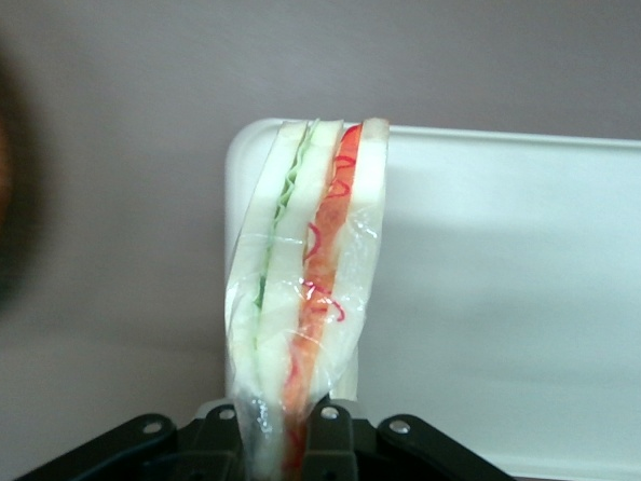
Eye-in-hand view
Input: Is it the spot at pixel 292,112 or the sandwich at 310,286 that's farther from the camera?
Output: the spot at pixel 292,112
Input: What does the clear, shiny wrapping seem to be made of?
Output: Thin transparent plastic
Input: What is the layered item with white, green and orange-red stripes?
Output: A wrapped sandwich
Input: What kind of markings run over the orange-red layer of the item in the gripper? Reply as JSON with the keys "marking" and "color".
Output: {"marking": "thin curved squiggles", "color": "red"}
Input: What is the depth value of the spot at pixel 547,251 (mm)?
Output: approx. 304 millimetres
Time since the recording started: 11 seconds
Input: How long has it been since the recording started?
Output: It has been 11 seconds since the recording started.
